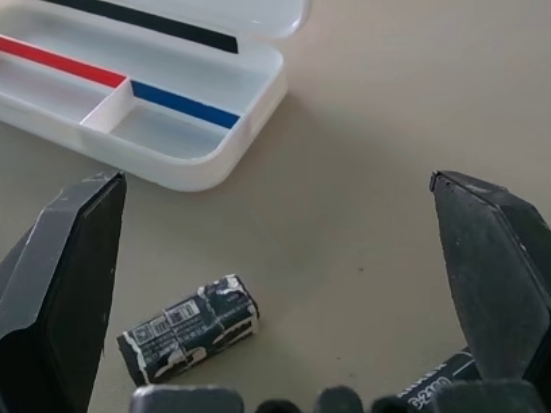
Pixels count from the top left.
The pencil case sits 11.4 inches from the camera.
The small black-and-silver cylinder has a width of 0.7 inches.
Relative to the camera, the small black-and-silver cylinder sits at a depth of 6.4 inches.
In real life, the small black-and-silver cylinder is about 1.7 inches long.
